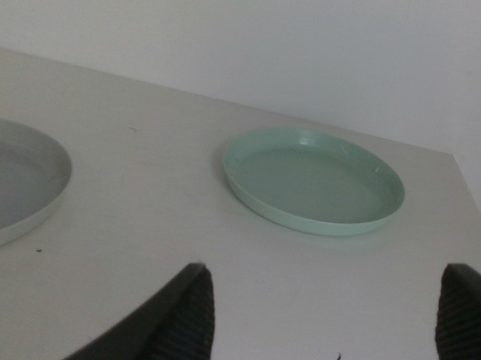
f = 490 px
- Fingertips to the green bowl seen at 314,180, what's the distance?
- 394 mm, roughly.
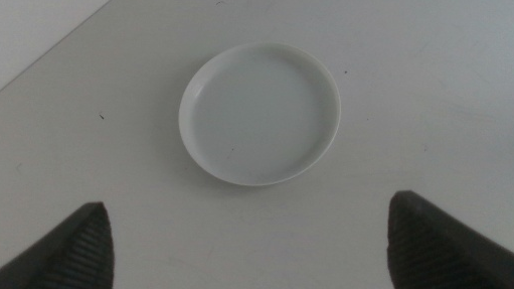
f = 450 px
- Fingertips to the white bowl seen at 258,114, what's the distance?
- 432 mm, roughly.
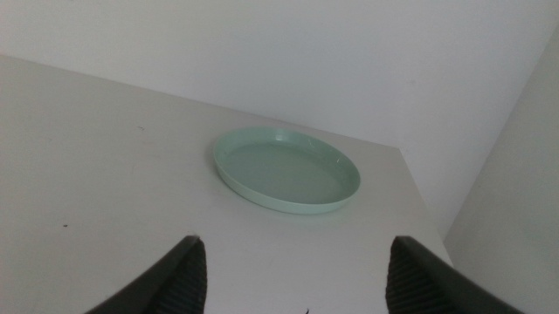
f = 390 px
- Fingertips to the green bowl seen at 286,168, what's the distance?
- 395 mm, roughly.
